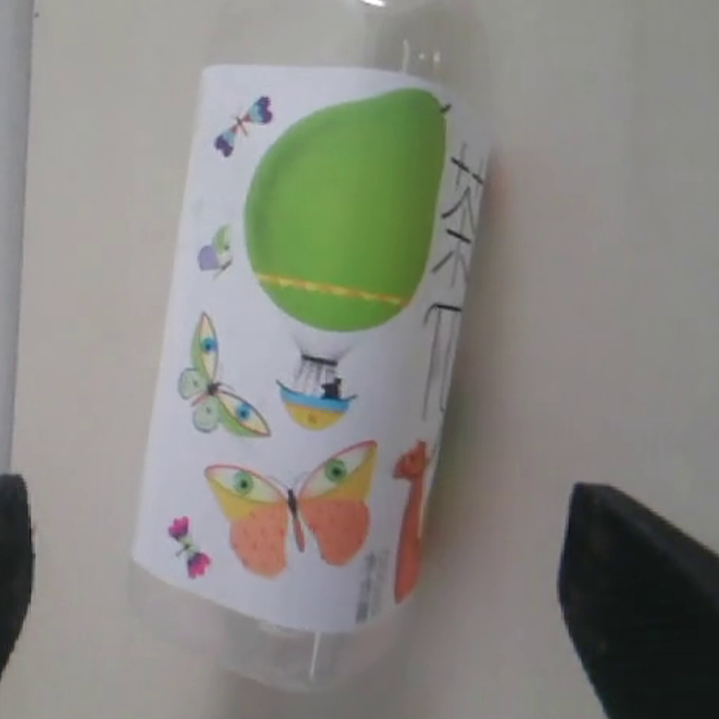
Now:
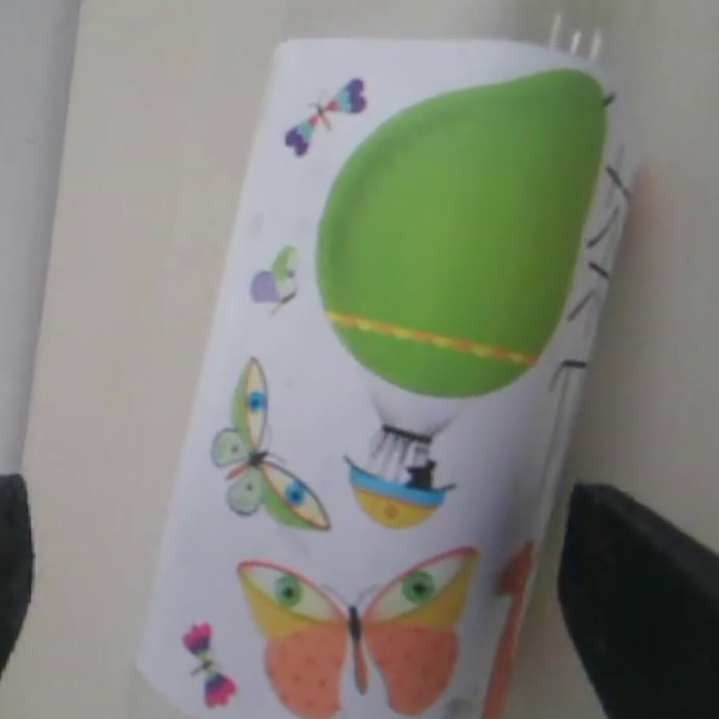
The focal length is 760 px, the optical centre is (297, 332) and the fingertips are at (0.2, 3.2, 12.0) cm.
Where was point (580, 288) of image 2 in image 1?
[440, 249]
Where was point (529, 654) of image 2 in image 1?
[436, 536]
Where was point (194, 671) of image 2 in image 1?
[178, 553]
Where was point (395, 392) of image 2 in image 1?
[309, 330]
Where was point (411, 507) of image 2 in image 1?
[327, 413]
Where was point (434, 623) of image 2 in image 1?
[349, 497]
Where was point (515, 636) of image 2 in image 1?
[419, 516]
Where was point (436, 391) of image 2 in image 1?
[338, 327]
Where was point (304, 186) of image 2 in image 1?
[231, 179]
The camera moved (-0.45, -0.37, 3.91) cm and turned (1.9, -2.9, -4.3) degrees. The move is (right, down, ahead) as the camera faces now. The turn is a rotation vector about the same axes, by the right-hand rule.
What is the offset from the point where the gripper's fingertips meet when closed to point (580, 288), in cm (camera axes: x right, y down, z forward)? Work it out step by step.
Same point in image 1: (440, 249)
Lens distortion: small
With the camera's turn undone = (440, 249) rotated by (-1.9, 2.9, 4.3) degrees = (485, 286)
Shift in x = 485 − 580 = -95 px
Pixels from centre = 485 − 297 = 188 px
Depth = (focal length × move right − pixels from centre × move ahead) ÷ shift = (760 × (-0.45) − 188 × 3.91) ÷ (-95) = (-342 − 735.08) ÷ (-95) = -1077.08 ÷ (-95) = 11.3 cm
Right of the camera = (x − centre x) × depth ÷ focal length = (580 − 297) × 11.3 ÷ 760 = 4.2 cm
Down from the camera = (y − centre y) × depth ÷ focal length = (288 − 332) × 11.3 ÷ 760 = -0.7 cm
Offset = (right, down, depth) − fingertips = (4.2, -0.7, 11.3) − (0.2, 3.2, 12.0) = (4.0, -3.9, -0.7) cm
If I closed now, would that point be between the fingertips? no
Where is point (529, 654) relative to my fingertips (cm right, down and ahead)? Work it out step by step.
Same point in image 1: (436, 536)
Lens distortion: small
With the camera's turn undone = (436, 536) rotated by (-1.9, 2.9, 4.3) degrees = (461, 577)
Shift in y = 577 − 654 = -77 px
Pixels from centre = 577 − 332 = 245 px
Depth = (focal length × move down − pixels from centre × move ahead) ÷ shift = (760 × (-0.37) − 245 × 3.91) ÷ (-77) = (-281.2 − 957.95) ÷ (-77) = -1239.15 ÷ (-77) = 16.1 cm
Right of the camera ≈ 4.8 cm
Down from the camera ≈ 6.7 cm
Offset = (right, down, depth) − fingertips = (4.8, 6.7, 16.1) − (0.2, 3.2, 12.0) = (4.6, 3.5, 4.1) cm
If I closed now, would that point be between the fingertips? no
